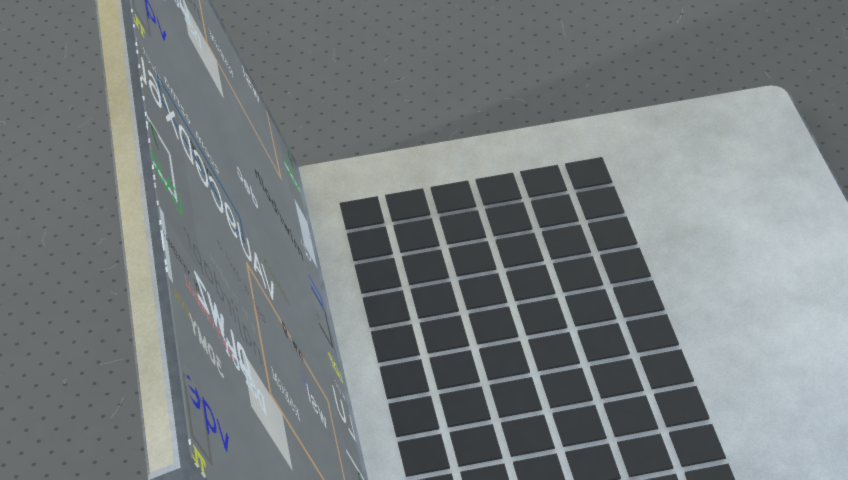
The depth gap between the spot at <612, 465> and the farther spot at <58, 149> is seven inches.
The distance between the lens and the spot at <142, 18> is twenty-three inches.
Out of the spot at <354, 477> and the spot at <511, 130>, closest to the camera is the spot at <354, 477>.
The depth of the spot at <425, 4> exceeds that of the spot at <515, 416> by eight inches.
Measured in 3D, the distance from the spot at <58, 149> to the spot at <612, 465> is twelve inches.
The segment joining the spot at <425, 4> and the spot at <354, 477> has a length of thirteen inches.
